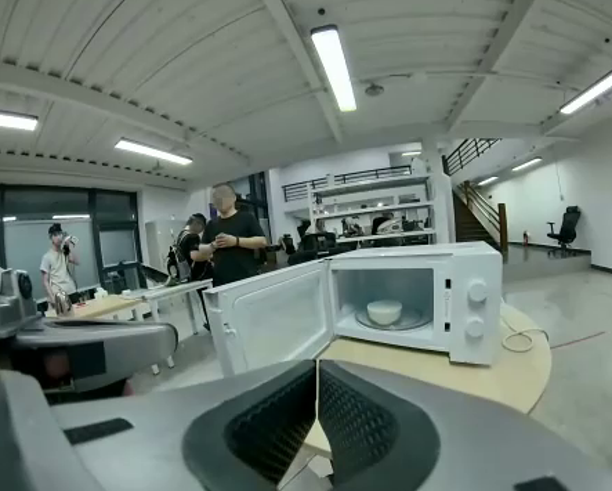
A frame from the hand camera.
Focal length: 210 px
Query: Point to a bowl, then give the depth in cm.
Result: 383,310, 56 centimeters
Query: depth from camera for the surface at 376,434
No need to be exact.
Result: 6 centimeters
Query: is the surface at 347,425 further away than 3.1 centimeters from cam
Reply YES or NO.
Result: YES
